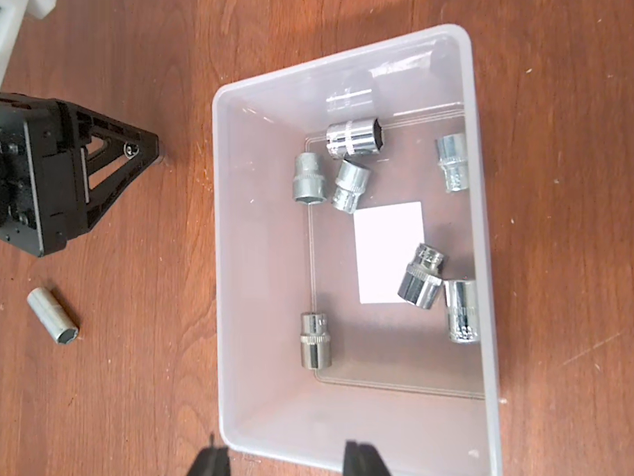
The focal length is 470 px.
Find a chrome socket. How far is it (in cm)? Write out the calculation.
Pixel: (420, 284)
Edge pixels: (411, 303), (437, 250)
Span in the image = √((437 - 411)² + (303 - 250)²) = 59 px
Actual span ≈ 2.6 cm
Depth = focal length × actual span / span in the image = 470 × 2.6 / 59 = 20.7 cm
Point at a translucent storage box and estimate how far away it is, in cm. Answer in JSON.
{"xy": [402, 394], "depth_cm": 22.7}
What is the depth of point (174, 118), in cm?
31.8
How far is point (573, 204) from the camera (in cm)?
19.9
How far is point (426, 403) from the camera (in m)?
0.22
